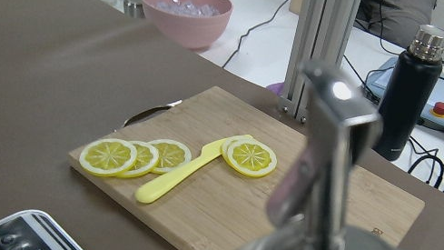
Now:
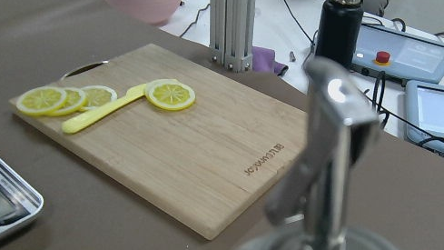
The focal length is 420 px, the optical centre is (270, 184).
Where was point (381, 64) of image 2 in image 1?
[439, 115]
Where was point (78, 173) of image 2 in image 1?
out of view
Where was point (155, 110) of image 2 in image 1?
[234, 175]
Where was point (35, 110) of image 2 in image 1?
[103, 170]
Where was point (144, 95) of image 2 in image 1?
[221, 156]
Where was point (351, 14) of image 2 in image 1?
[430, 70]
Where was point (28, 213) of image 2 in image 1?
out of view
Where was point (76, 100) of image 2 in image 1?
[148, 159]
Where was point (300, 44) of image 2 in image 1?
hidden
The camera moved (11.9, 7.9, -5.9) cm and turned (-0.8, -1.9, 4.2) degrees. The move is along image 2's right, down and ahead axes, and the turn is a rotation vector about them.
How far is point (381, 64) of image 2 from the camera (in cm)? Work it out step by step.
Same point in image 1: (439, 115)
Lens distortion: small
With the camera's turn undone = (439, 115) rotated by (0.8, 1.9, -4.2) degrees = (450, 95)
Parallax in x = 450 - 381 = 69 px
Pixels from centre = 450 - 270 = 180 px
Depth = (focal length * move right - pixels from centre * move ahead) / parallax = (420 * 11.9 - 180 * (-5.9)) / 69 = (4998 - (-1062)) / 69 = 6060 / 69 = 87.8 cm
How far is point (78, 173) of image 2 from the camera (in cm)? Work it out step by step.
Same point in image 1: out of view, so can't triangulate
Estimated depth ≈ 45.6 cm
